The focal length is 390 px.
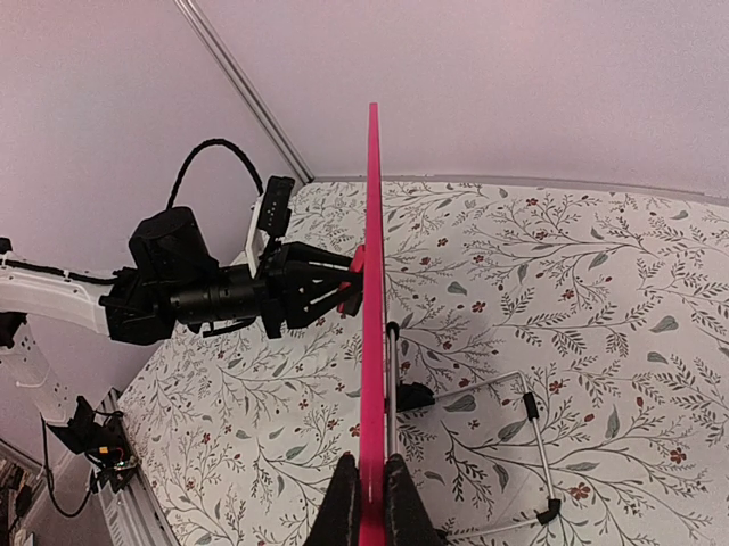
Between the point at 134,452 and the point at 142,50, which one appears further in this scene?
the point at 142,50

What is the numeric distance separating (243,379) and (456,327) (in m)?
0.330

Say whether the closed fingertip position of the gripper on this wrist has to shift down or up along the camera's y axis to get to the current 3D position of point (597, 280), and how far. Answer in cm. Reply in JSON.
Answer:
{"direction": "up", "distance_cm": 4.2}

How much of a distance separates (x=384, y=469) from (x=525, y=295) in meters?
0.381

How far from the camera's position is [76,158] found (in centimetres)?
62.7

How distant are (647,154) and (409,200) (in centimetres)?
40.3

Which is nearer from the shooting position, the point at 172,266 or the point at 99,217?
the point at 172,266

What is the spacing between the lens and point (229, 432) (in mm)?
491

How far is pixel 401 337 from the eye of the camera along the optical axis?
1.544 feet

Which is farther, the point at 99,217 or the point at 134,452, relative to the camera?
the point at 99,217

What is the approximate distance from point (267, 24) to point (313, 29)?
0.126m

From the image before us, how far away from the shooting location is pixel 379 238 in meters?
0.153

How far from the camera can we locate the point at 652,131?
1.240 feet

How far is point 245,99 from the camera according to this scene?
0.863m

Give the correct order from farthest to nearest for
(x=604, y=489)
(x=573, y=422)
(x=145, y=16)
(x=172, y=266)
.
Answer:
1. (x=145, y=16)
2. (x=172, y=266)
3. (x=573, y=422)
4. (x=604, y=489)

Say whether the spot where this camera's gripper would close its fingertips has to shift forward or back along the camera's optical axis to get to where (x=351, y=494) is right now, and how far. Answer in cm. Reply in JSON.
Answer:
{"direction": "back", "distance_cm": 2.1}

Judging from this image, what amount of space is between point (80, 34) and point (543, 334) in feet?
3.251

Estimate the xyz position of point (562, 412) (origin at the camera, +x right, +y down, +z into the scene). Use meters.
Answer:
(0.179, 0.129, 0.309)

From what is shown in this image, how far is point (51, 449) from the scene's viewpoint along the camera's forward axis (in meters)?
0.629

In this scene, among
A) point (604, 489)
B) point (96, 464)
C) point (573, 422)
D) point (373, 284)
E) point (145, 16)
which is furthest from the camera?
point (145, 16)

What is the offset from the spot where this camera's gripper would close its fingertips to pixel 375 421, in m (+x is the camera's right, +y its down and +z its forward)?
(0.001, -0.014, 0.002)

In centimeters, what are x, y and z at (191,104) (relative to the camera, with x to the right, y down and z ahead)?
(-40.6, -38.9, 78.1)

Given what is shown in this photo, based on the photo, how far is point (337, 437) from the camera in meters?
0.410

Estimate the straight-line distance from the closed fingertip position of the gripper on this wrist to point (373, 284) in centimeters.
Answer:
6.1

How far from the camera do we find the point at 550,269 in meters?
0.427

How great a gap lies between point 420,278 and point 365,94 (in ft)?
1.203

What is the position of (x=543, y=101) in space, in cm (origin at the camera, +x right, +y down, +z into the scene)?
(24.2, -23.2, 45.7)
